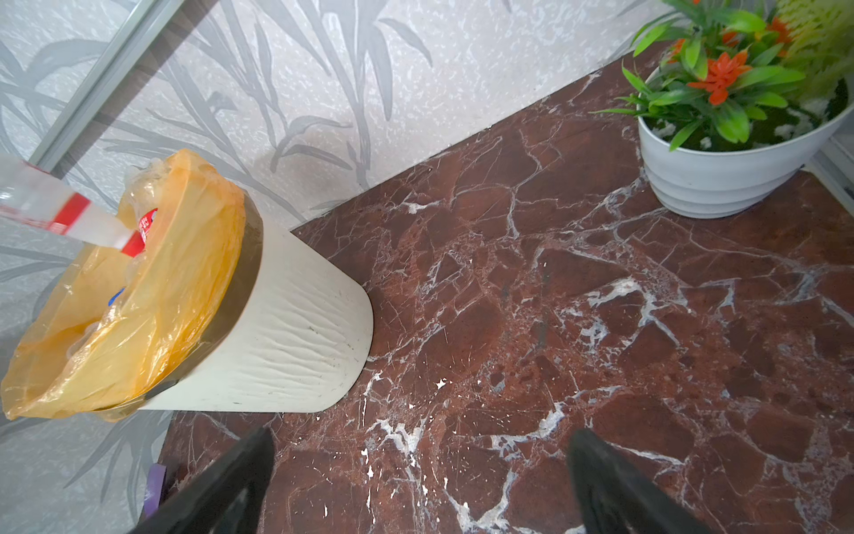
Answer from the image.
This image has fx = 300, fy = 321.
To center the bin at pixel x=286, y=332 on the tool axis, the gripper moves 15.2 cm to the left and 12.7 cm down.
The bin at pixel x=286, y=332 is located 29.1 cm from the end effector's fingertips.
